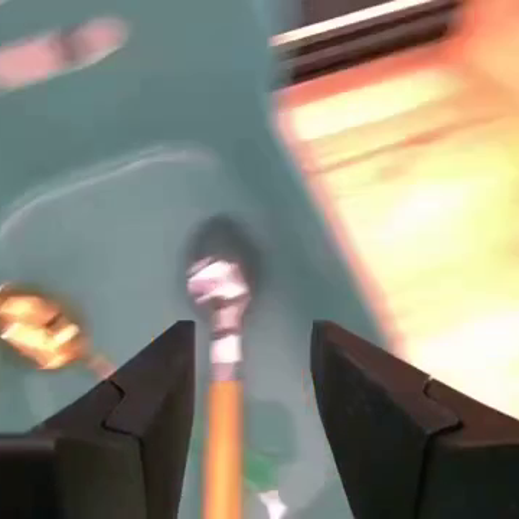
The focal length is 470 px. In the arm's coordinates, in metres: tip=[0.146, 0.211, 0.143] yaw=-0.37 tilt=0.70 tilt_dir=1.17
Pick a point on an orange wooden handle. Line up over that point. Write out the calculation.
Orange wooden handle: at (224, 434)
Where the gripper would land: (225, 393)
Gap right in the image ≈ -0.001 m
Gap up in the image ≈ -0.021 m
Image right, in the arm's axes = (cos(yaw), sin(yaw)) = (cos(-0.37), sin(-0.37)) = (0.932, -0.362)
Image up, in the arm's axes = (-sin(yaw), cos(yaw)) = (0.362, 0.932)
Move = gap right * image right + gap up * image up = -0.001 * (0.932, -0.362) + (-0.021) * (0.362, 0.932) = (-0.009, -0.019) m
Target = tip + move = (0.146, 0.211) + (-0.009, -0.019) = (0.137, 0.192) m
Length of the move = sqrt((-0.009)^2 + (-0.019)^2) = 0.021 m
Lined up before moving (within 0.02 m)? 0.021 >= 0.02, so no
